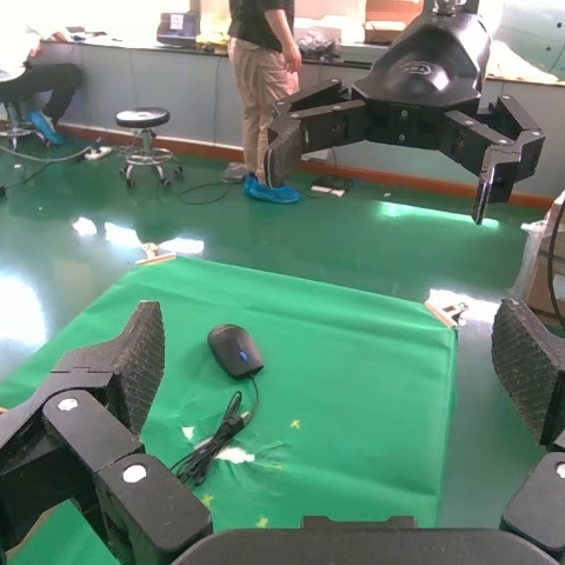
- the mouse width estimate: 6 cm.
- the mouse range from camera: 71 cm.
